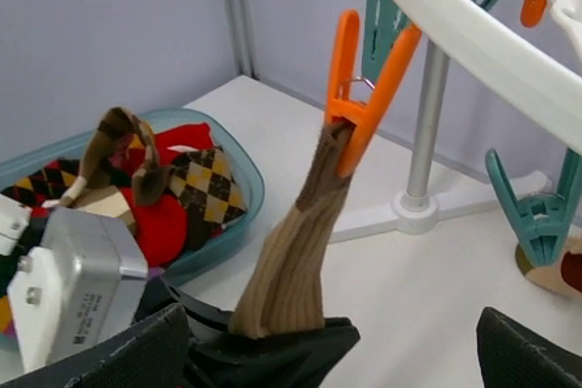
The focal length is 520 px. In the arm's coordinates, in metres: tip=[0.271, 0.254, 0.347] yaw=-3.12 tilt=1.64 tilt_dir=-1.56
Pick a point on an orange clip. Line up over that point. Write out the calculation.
Orange clip: pixel (366, 114)
Where the gripper would land: below the image
Offset right in the image ~ 0.014 m
Offset up in the image ~ 0.082 m
Image right, in the arm's axes = (cos(yaw), sin(yaw)) = (cos(-3.12), sin(-3.12)) = (-1.000, -0.022)
Image up, in the arm's axes = (-sin(yaw), cos(yaw)) = (0.022, -1.000)
Move = offset right * image right + offset up * image up = 0.014 * (-1.000, -0.022) + 0.082 * (0.022, -1.000) = (-0.012, -0.082) m
Target = tip + move = (0.271, 0.254) + (-0.012, -0.082) = (0.259, 0.172) m
Distance to move = sqrt((-0.012)**2 + (-0.082)**2) = 0.083 m
Lined up before moving (within 0.02 m)? 0.083 >= 0.02, so no
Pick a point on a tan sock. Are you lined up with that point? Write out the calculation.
Tan sock: pixel (281, 302)
Where the gripper would land: below the image
Offset right in the image ~ -0.027 m
Offset up in the image ~ 0.063 m
Image right, in the arm's axes = (cos(yaw), sin(yaw)) = (cos(-3.12), sin(-3.12)) = (-1.000, -0.022)
Image up, in the arm's axes = (-sin(yaw), cos(yaw)) = (0.022, -1.000)
Move = offset right * image right + offset up * image up = -0.027 * (-1.000, -0.022) + 0.063 * (0.022, -1.000) = (0.028, -0.062) m
Target = tip + move = (0.271, 0.254) + (0.028, -0.062) = (0.299, 0.192) m
Distance to move = sqrt(0.028**2 + (-0.062)**2) = 0.068 m
Lined up (within 0.02 m)? 0.068 >= 0.02, so no
